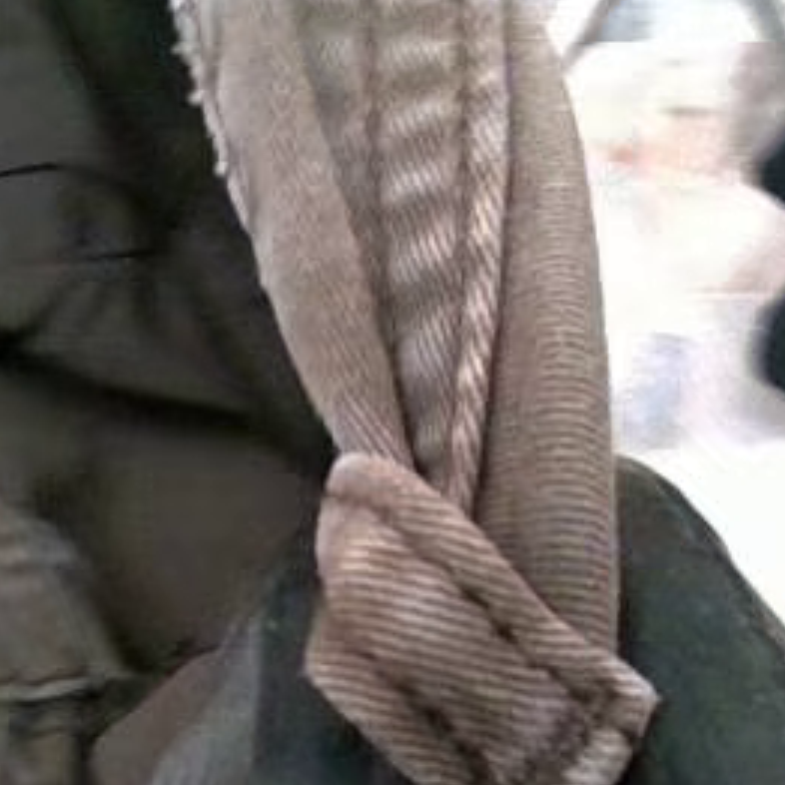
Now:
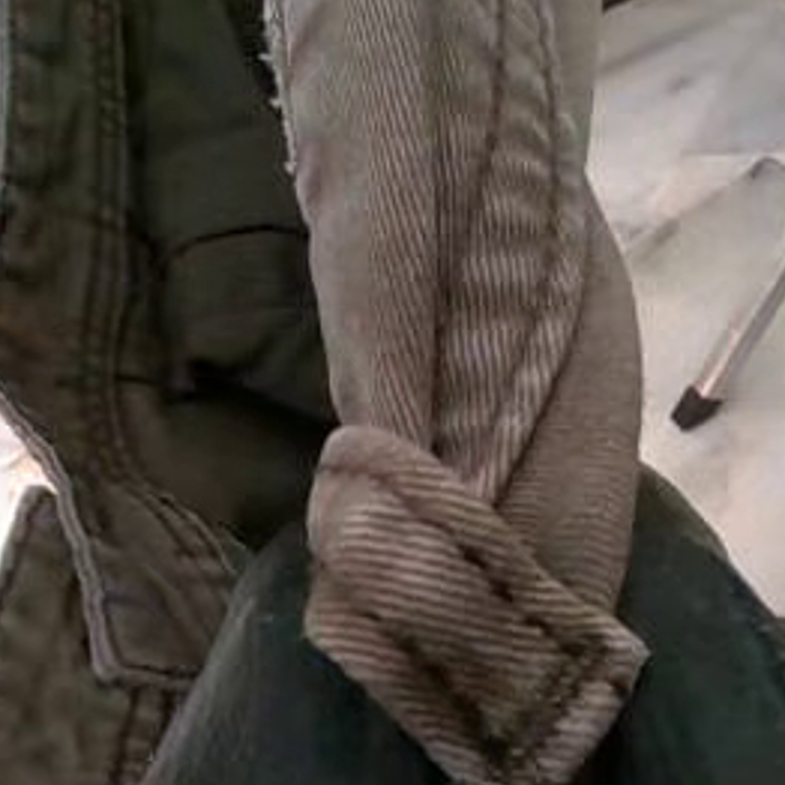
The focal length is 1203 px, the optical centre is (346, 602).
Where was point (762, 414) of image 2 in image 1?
hidden
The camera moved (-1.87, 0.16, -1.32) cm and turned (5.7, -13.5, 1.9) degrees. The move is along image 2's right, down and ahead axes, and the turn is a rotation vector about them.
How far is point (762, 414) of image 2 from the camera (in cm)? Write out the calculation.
Match in image 1: hidden, so can't triangulate
Depth: about 102.1 cm
